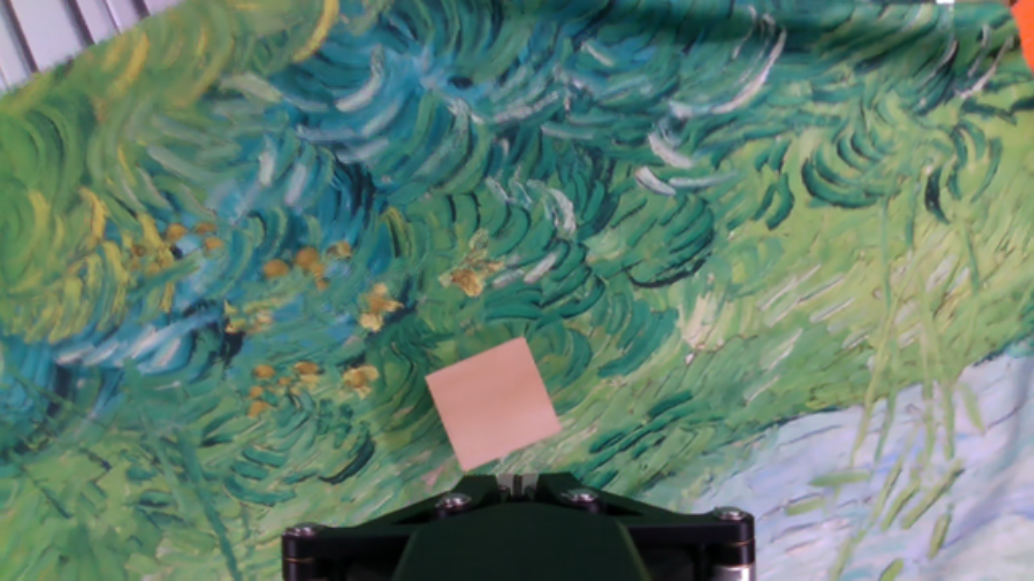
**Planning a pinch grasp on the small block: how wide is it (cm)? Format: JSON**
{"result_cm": 6.0}

